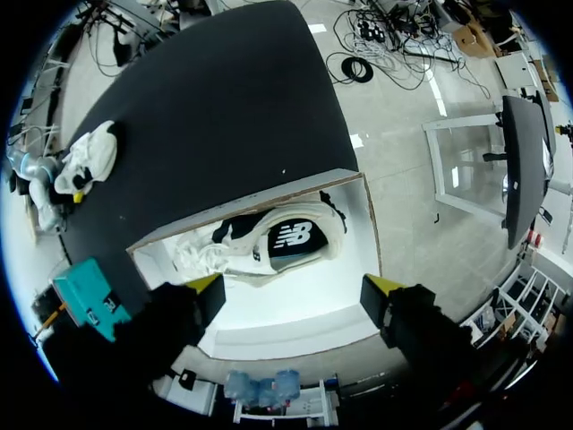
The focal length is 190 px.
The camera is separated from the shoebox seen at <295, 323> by 36.4 centimetres.
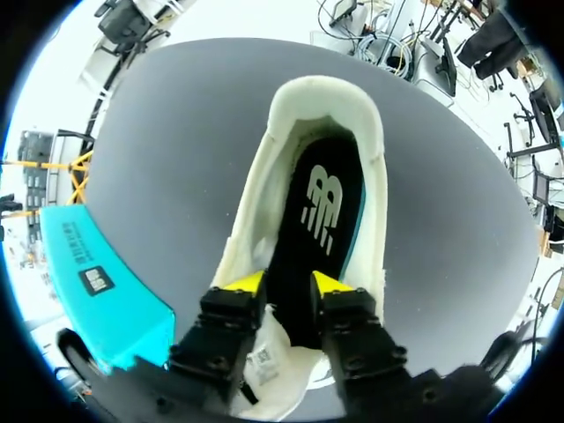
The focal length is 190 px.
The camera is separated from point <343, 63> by 16.2 centimetres.
